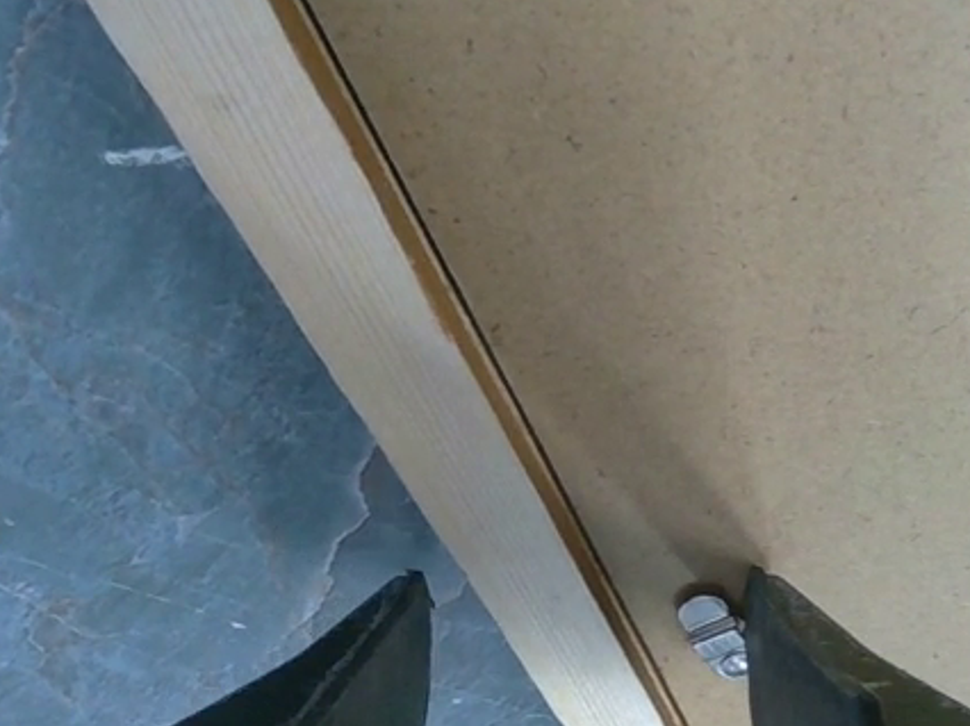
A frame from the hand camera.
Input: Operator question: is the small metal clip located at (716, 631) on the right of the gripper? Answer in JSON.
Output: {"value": true}
